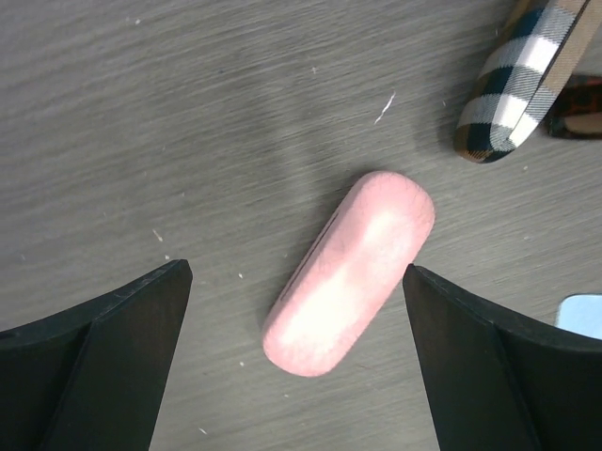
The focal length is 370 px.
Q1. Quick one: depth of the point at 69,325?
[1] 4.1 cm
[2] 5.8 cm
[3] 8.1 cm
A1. [3] 8.1 cm

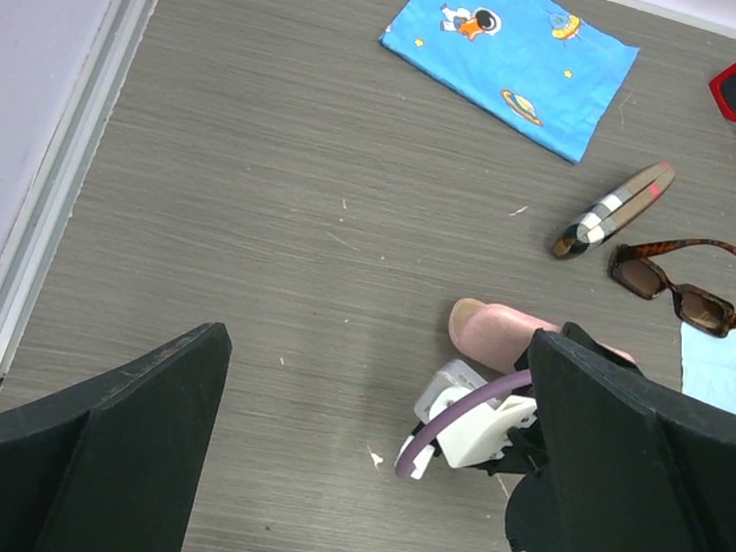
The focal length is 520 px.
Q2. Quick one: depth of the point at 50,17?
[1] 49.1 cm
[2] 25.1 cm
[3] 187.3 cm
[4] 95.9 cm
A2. [1] 49.1 cm

